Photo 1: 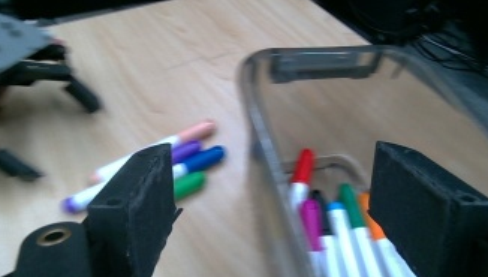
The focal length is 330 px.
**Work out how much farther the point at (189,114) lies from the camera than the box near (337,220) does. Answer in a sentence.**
The point at (189,114) is 0.086 m farther back.

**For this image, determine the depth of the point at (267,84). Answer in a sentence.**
It's about 0.264 m away.

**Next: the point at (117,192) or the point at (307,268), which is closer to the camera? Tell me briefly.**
The point at (117,192).

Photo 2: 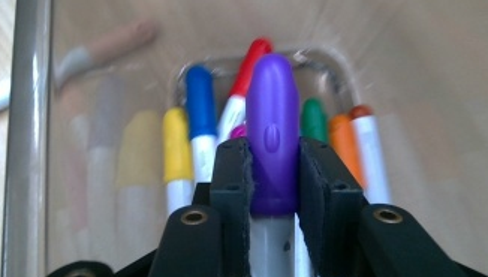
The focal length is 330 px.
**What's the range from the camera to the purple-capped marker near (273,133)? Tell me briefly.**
Estimated at 0.095 m.

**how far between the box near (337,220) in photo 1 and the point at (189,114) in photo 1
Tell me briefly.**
Roughly 0.196 m in a straight line.

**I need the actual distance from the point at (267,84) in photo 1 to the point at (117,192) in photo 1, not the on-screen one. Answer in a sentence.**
They're about 0.207 m apart.

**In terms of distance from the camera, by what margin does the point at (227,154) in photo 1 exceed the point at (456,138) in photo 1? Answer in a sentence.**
I'd say 0.101 m.

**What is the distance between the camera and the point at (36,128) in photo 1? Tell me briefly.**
Approximately 0.335 m.

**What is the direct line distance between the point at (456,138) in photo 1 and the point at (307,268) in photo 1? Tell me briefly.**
About 0.171 m, straight-line.

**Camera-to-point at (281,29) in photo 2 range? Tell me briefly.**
Approximately 0.236 m.

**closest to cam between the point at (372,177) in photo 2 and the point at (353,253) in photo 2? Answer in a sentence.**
The point at (353,253) in photo 2 sits closer.

